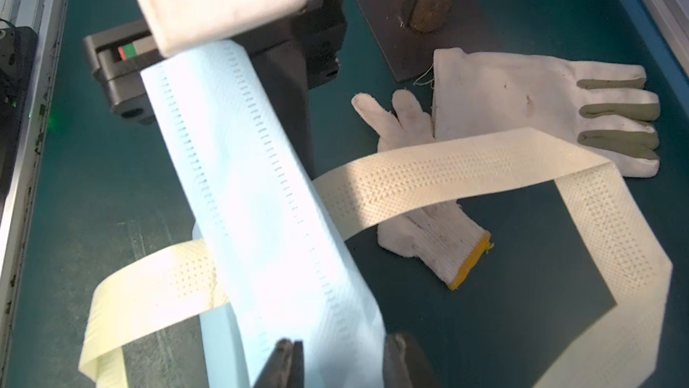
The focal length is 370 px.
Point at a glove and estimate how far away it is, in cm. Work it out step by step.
Location: (584, 101)
Edges: (433, 101), (644, 122)
Size in pixels = sqrt((644 - 433)^2 + (122 - 101)^2) = 212 px
Actual size ≈ 24.6 cm
Depth = focal length * actual size / size in pixels = 370 * 24.6 / 212 = 42.9 cm
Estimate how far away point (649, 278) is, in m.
0.15
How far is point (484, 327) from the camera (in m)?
0.34
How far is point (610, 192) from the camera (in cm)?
15.4
